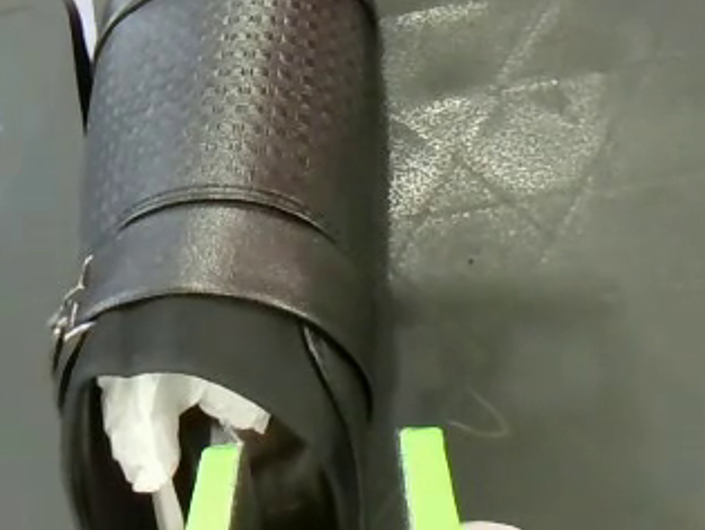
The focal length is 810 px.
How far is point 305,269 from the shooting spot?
0.17 metres

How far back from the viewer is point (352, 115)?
0.637 ft

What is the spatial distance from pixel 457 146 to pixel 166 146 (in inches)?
3.81

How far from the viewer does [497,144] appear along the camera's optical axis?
24.1 centimetres

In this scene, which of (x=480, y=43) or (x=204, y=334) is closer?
(x=204, y=334)

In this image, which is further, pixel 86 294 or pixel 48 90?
pixel 48 90

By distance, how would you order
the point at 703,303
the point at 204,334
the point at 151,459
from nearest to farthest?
1. the point at 204,334
2. the point at 151,459
3. the point at 703,303

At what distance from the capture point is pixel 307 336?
0.16 meters

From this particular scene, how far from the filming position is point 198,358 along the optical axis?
0.15 meters

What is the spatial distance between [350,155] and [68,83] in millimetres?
117

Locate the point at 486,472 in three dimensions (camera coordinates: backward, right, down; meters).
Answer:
(-0.246, 0.042, 0.065)

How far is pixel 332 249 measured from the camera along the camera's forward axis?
6.89 inches

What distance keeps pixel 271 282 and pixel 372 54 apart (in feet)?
0.26

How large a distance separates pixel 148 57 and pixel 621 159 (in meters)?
0.14

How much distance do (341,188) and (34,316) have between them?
0.435 feet

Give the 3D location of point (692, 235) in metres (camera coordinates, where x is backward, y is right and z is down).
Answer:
(-0.236, 0.105, -0.009)

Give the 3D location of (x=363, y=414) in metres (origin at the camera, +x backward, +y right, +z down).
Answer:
(-0.161, 0.002, 0.030)

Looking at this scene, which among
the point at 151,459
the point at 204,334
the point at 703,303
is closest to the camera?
the point at 204,334

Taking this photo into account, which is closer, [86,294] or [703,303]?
[86,294]

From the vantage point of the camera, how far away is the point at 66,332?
0.17m

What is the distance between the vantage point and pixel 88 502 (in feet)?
0.58

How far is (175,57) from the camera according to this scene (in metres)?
0.19
